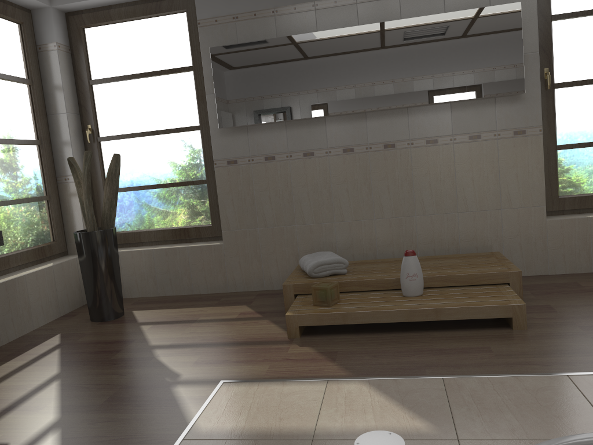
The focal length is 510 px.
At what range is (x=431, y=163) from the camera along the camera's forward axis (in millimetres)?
3756

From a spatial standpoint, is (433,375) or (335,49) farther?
(335,49)

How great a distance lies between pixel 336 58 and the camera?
370 cm

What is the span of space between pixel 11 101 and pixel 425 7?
3113mm

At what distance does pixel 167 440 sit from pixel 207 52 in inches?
115

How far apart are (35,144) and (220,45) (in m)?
1.66

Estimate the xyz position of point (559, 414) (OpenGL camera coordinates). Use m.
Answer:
(0.94, -0.68, -1.83)

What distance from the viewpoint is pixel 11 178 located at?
379 cm

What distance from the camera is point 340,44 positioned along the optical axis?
3.68 meters

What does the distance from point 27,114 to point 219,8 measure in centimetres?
171

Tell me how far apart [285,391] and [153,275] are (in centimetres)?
234

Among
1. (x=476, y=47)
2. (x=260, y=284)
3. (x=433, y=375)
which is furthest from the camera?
(x=260, y=284)

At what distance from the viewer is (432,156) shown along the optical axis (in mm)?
3748

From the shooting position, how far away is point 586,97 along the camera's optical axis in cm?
370

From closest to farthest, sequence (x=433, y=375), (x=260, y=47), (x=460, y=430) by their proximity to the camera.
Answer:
(x=460, y=430) < (x=433, y=375) < (x=260, y=47)

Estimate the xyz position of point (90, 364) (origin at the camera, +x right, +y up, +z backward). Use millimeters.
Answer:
(-1127, -778, -2811)

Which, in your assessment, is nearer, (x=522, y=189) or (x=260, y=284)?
(x=522, y=189)

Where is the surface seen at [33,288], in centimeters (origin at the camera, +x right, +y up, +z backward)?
(-187, -47, -366)

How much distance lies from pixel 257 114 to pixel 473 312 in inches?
82.9

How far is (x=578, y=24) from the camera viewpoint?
3.64 metres

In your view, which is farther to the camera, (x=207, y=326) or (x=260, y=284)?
(x=260, y=284)

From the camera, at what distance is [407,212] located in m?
3.83

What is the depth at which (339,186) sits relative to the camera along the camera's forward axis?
3.89m
